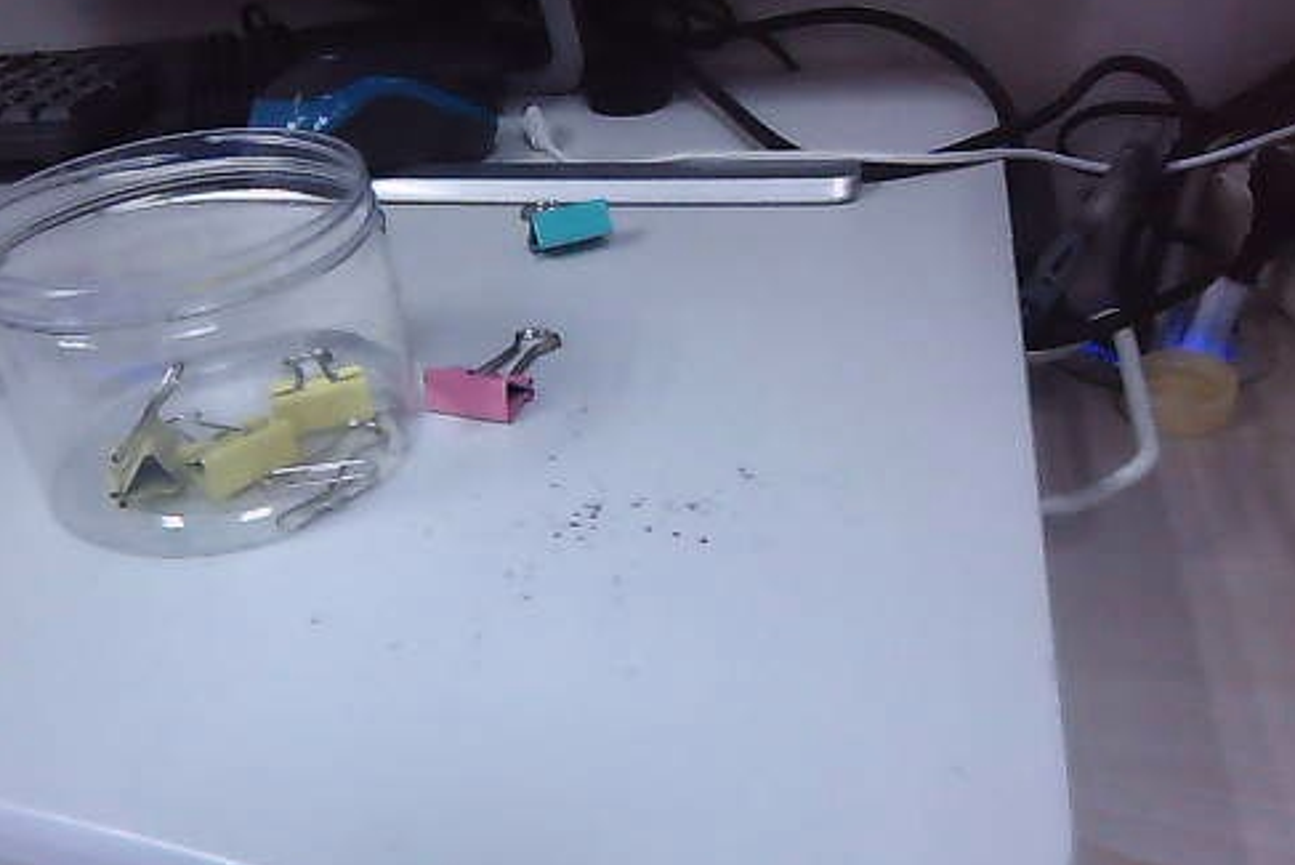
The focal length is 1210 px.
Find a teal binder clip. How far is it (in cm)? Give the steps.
Pixel: (570, 222)
Opposite edges: (528, 230), (613, 225)
Size in the image = √((613 − 528)² + (230 − 225)²) = 85 px
Actual size ≈ 2.9 cm
Distance = focal length × actual size ÷ size in the image = 1210 × 2.9 ÷ 85 = 41.3 cm
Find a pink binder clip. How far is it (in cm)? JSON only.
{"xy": [482, 387], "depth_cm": 31.9}
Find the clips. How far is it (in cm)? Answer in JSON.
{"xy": [259, 445], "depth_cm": 27.7}
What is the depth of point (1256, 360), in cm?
41.4
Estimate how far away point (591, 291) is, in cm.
37.9
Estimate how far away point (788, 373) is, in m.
0.325
